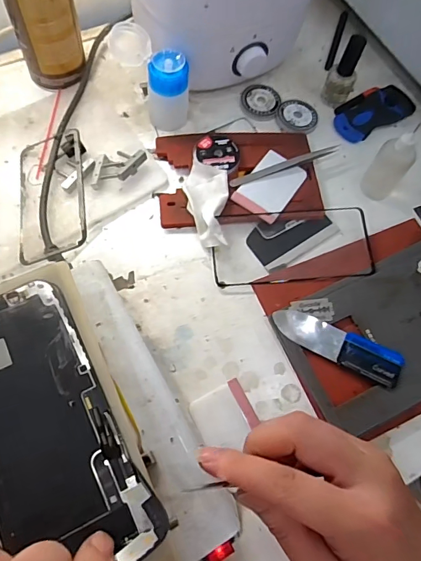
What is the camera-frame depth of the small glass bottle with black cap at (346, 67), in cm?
47.7
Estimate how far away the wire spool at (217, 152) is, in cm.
45.6
